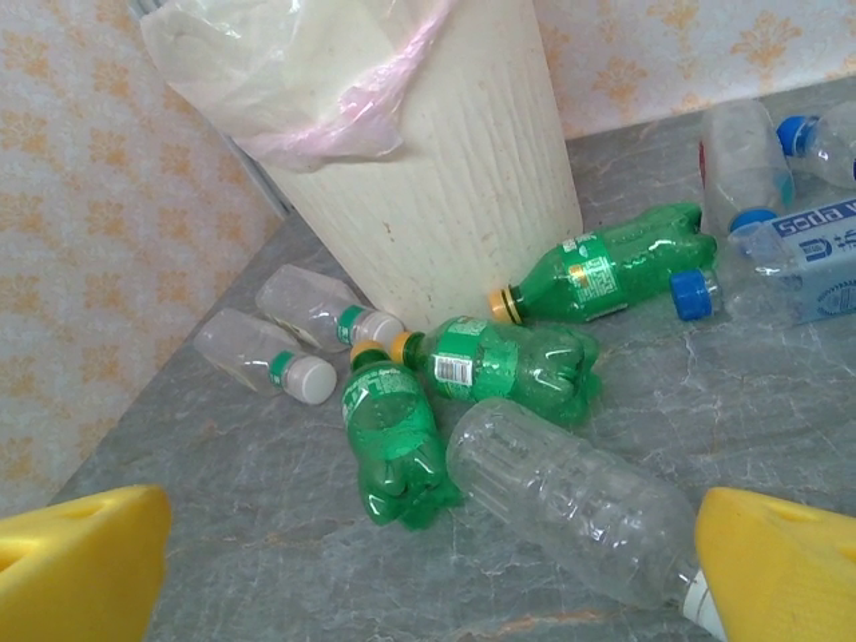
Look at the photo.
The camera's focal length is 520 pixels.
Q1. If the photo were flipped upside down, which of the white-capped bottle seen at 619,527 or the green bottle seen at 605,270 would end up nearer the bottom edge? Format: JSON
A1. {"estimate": "the green bottle"}

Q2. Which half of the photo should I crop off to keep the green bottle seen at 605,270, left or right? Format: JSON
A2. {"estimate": "left"}

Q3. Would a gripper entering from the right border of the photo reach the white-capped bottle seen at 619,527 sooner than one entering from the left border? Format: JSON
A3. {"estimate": "yes"}

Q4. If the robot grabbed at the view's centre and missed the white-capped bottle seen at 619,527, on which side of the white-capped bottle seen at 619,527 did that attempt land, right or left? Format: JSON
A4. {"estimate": "left"}

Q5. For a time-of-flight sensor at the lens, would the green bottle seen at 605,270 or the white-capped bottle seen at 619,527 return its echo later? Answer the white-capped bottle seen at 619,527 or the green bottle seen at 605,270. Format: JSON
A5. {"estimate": "the green bottle"}

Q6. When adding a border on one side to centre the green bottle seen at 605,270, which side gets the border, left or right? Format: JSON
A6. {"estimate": "right"}

